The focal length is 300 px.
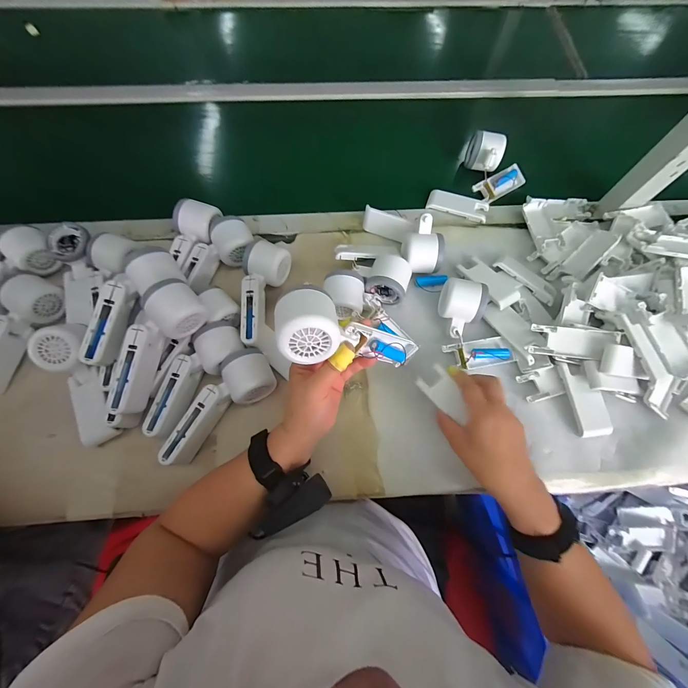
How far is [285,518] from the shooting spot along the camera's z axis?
0.984 feet

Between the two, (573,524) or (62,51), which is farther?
(62,51)

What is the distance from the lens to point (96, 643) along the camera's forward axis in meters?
0.195

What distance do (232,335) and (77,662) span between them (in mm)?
295

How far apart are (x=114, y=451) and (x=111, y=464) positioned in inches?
0.61

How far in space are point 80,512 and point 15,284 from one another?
1.003 feet

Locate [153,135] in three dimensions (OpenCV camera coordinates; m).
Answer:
(-0.535, -0.585, 0.841)

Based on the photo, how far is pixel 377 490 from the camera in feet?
1.237

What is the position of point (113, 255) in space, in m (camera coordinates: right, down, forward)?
(-0.333, -0.128, 0.433)

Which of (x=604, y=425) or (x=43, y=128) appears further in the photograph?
(x=43, y=128)

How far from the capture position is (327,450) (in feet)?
1.297

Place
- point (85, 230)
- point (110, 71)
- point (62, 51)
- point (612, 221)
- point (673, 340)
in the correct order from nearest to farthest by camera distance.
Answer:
point (673, 340) < point (85, 230) < point (612, 221) < point (62, 51) < point (110, 71)

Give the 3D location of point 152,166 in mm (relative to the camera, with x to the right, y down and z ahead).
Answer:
(-560, -519, 879)

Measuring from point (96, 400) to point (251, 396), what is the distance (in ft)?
0.633

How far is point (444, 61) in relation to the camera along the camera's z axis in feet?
2.656

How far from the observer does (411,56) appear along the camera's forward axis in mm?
807

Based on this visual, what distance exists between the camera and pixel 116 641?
198 mm

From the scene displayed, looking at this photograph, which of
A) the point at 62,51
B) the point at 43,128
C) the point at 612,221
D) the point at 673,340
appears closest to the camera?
the point at 673,340

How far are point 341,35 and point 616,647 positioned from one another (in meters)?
1.224

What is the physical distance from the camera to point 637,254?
0.457 metres

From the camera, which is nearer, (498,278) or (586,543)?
(498,278)

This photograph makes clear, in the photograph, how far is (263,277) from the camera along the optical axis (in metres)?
0.427

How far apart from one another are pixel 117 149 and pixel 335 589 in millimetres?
1017
